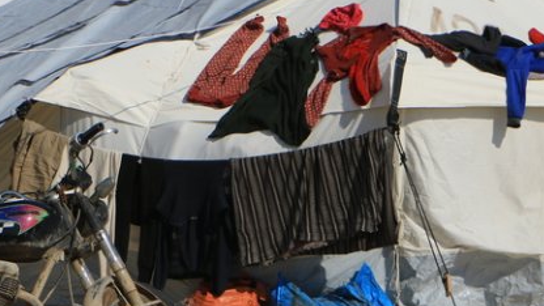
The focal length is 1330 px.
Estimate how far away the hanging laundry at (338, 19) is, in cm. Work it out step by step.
Edge pixels: (317, 26), (364, 15)
Real span ≈ 33.0 cm
Span in the image = √((364 - 317)² + (26 - 15)²) = 48 px
Distance = focal length · real span / span in the image = 1330 · 33.0 / 48 = 914.4 cm
